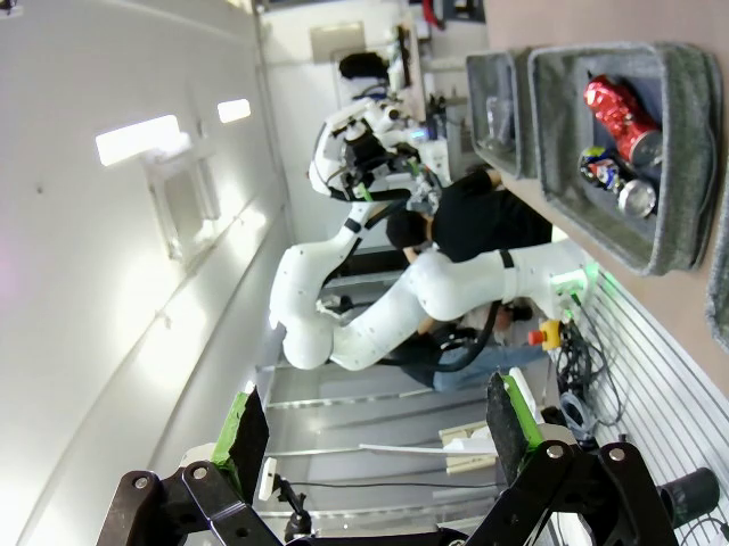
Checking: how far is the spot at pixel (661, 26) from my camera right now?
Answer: It's 289 mm away.
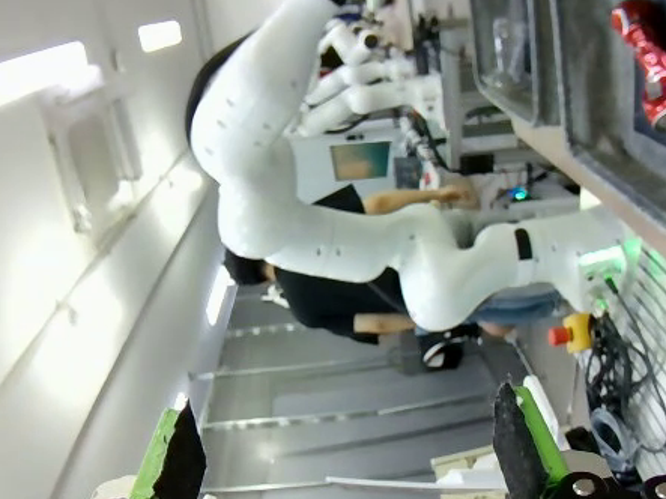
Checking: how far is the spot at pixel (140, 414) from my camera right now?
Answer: It's 3002 mm away.
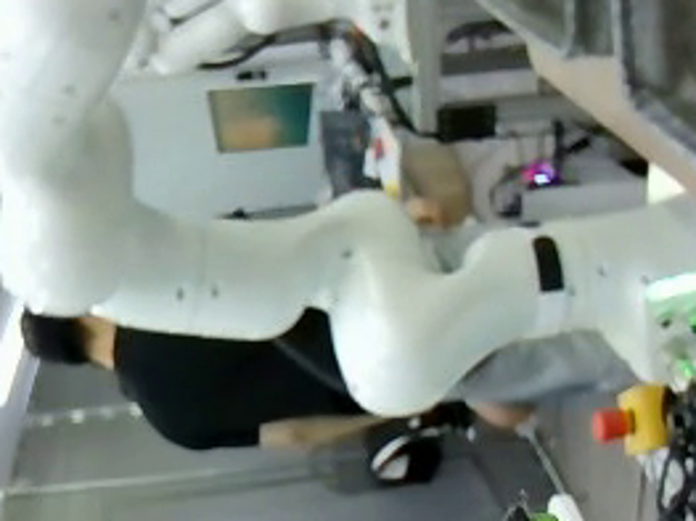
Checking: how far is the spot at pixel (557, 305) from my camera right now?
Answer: It's 926 mm away.
